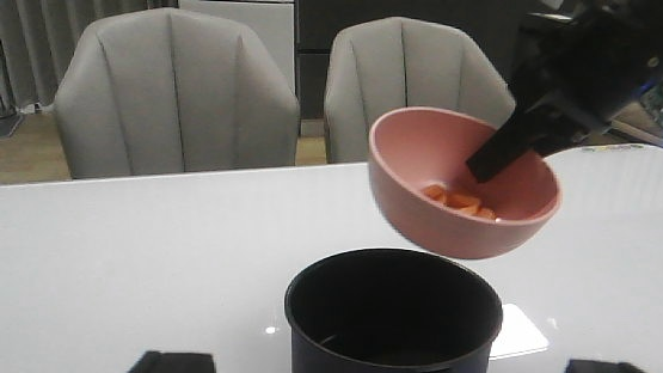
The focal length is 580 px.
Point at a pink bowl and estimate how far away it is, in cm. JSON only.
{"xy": [421, 146], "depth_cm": 44.0}
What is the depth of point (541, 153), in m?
0.42
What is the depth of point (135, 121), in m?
1.27
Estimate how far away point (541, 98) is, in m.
0.38
